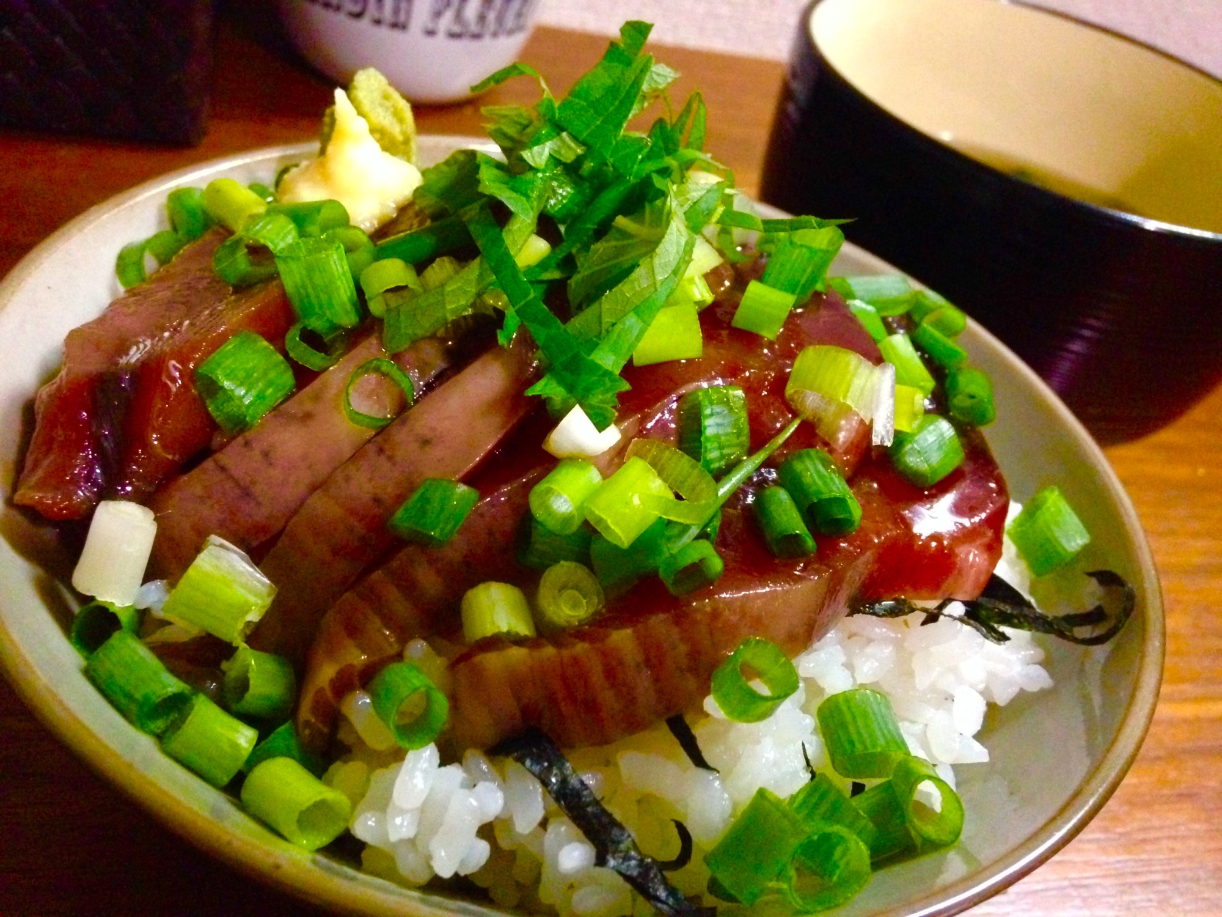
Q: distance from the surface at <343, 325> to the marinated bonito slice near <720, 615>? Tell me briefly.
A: It's about 2.4 in.
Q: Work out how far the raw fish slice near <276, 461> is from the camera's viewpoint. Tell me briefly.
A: Maybe 6.5 in.
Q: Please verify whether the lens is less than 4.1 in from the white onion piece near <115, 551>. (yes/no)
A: no
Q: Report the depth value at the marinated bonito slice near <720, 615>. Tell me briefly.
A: About 6.2 in from the camera.
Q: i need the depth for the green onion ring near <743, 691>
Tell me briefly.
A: Maybe 6.0 in.
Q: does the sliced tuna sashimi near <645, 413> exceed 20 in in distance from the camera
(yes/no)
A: no
